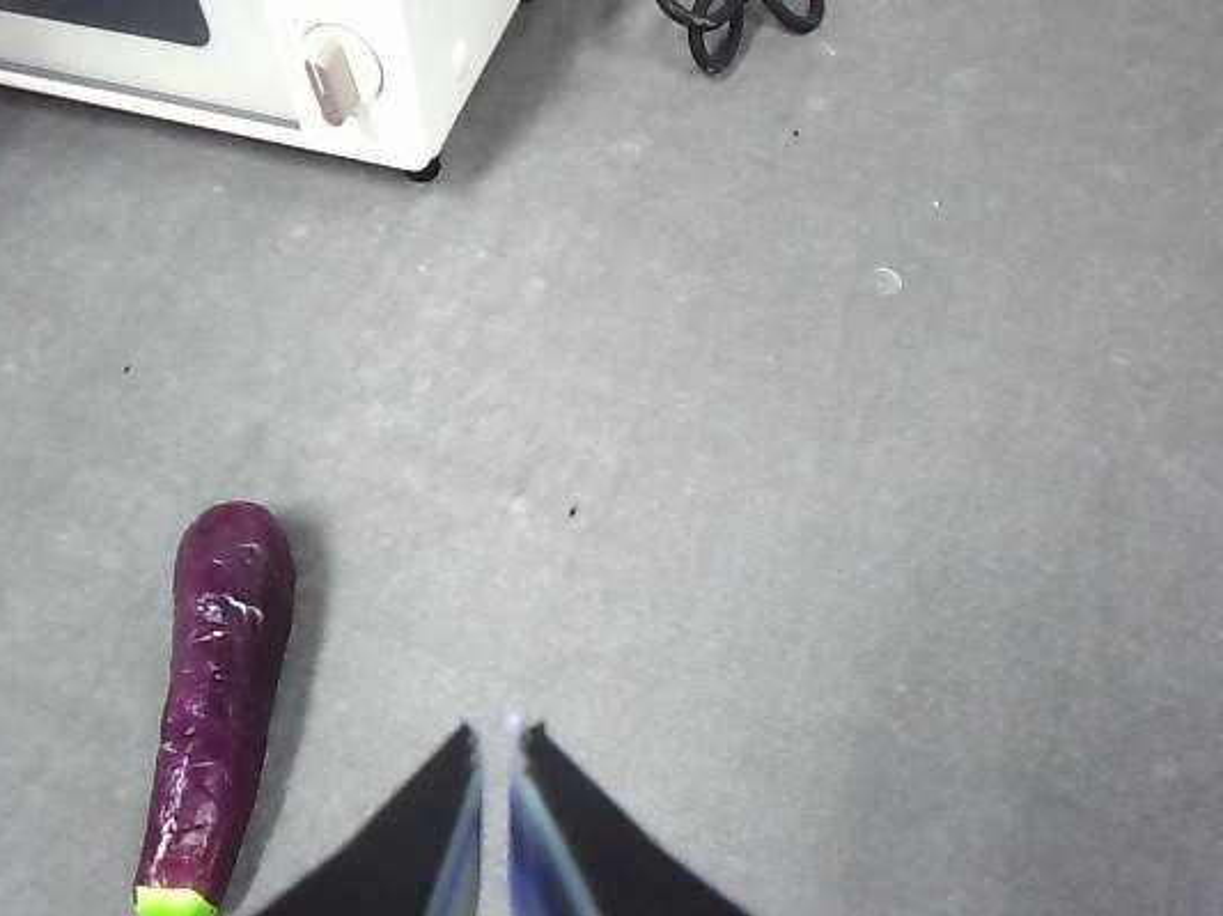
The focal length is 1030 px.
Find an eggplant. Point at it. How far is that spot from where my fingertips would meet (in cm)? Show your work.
Where the fingertips would meet: at (506, 747), depth ≈ 13.4 cm
Eggplant: at (237, 568), depth ≈ 37.0 cm
Ahead = object depth − fingertip depth = 37.0 − 13.4 = 23.6 cm
Right of the fingertips ≈ -9.6 cm
Down from the fingertips ≈ -1.9 cm
Straight-line distance = √(ahead² + right² + down²) = √(23.6² + (-9.6)² + (-1.9)²) = 25.5 cm
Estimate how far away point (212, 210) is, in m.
0.509
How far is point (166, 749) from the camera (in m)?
0.346
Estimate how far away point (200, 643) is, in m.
0.357
